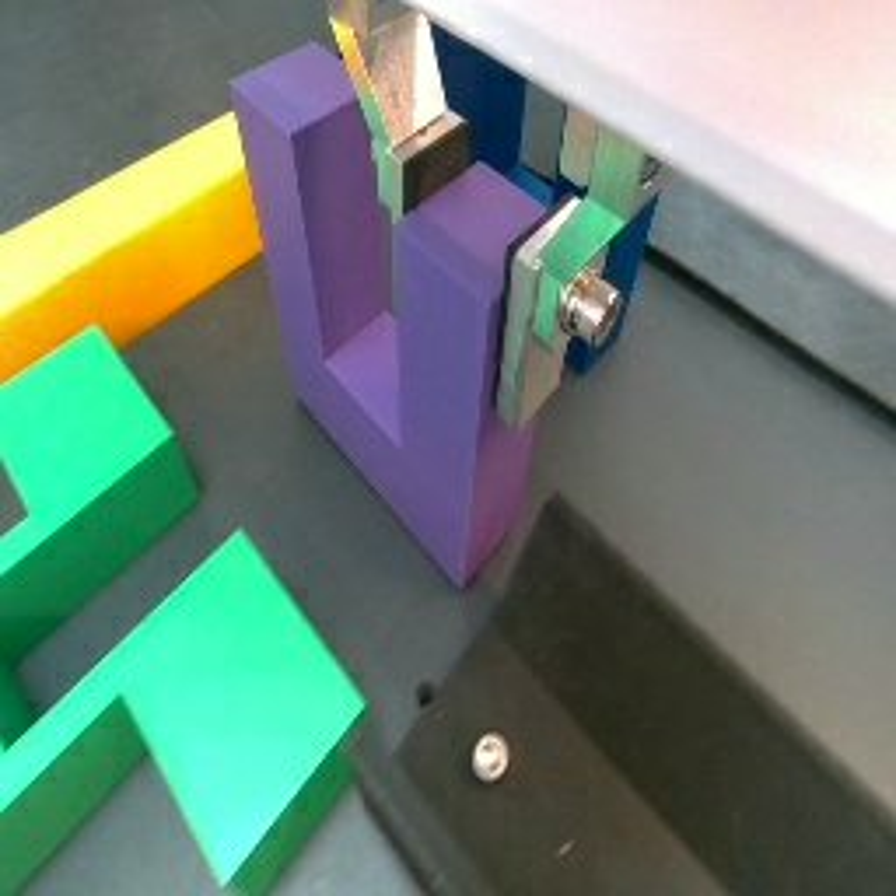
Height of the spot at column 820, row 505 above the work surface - 0.0 centimetres.
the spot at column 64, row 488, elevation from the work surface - 2.9 centimetres.
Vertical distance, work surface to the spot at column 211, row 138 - 3.7 centimetres.
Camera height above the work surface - 17.8 centimetres.
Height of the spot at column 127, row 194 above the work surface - 3.7 centimetres.
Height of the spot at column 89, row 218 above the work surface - 3.7 centimetres.
